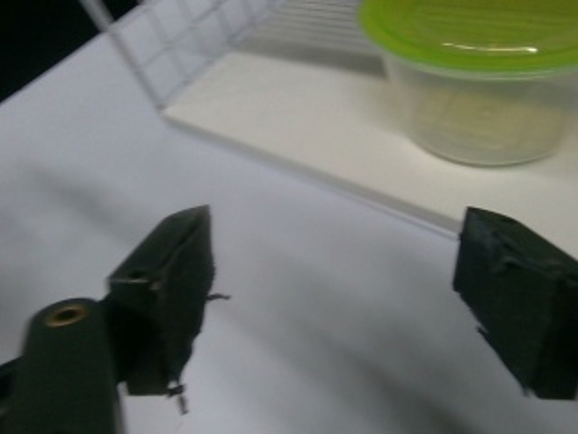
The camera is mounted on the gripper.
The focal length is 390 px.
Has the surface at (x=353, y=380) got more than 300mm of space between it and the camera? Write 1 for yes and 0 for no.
0
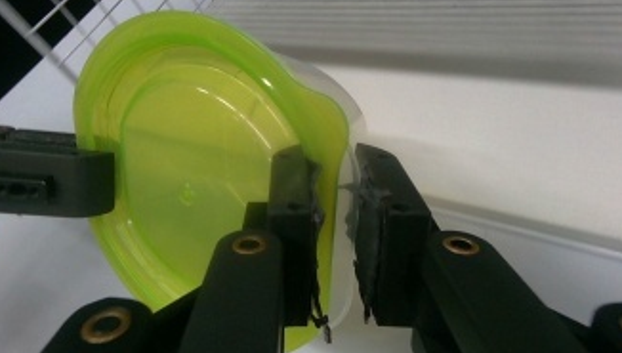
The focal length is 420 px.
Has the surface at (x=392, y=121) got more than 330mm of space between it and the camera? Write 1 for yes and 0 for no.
0
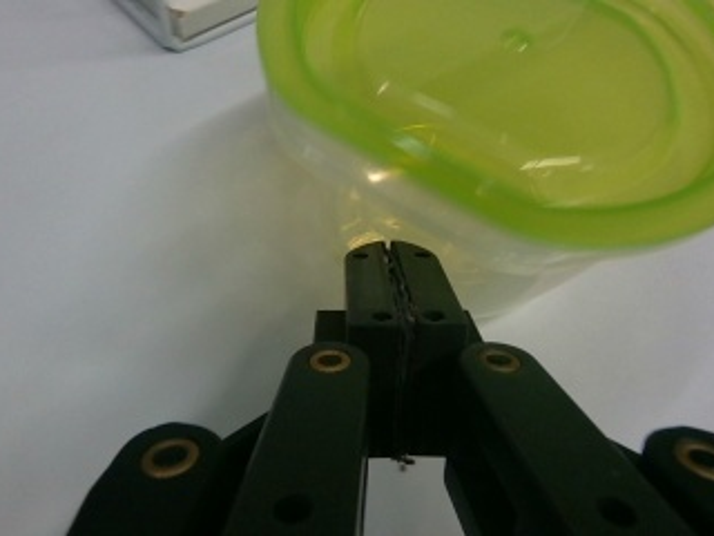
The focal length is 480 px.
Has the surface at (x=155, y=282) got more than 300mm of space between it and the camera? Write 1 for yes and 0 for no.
0
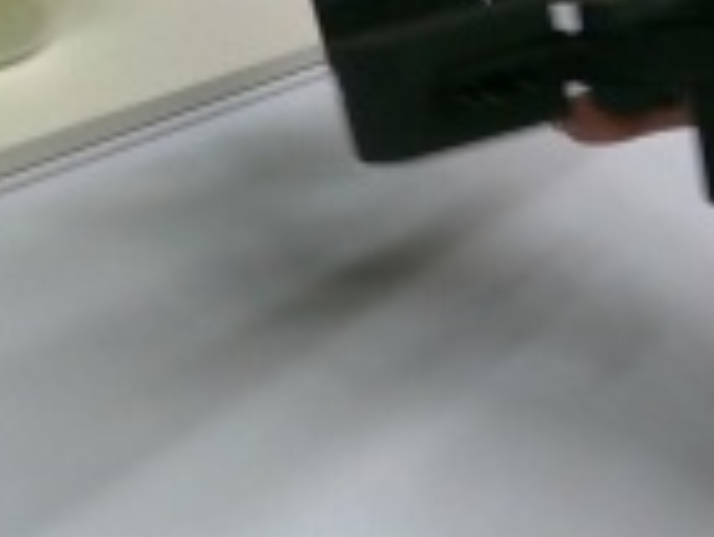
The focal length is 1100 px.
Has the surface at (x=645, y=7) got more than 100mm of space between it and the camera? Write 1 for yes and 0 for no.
1
